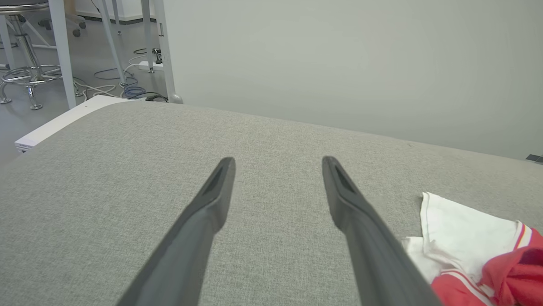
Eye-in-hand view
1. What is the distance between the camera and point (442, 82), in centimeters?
Maybe 57.0 centimeters.
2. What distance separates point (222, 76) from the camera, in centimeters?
It's 66.6 centimeters away.
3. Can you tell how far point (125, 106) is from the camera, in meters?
0.433 meters.
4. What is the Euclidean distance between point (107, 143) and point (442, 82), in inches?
Somewhere around 29.8 inches.
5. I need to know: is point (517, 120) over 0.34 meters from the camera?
yes
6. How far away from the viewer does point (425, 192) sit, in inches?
Looks like 12.4 inches.
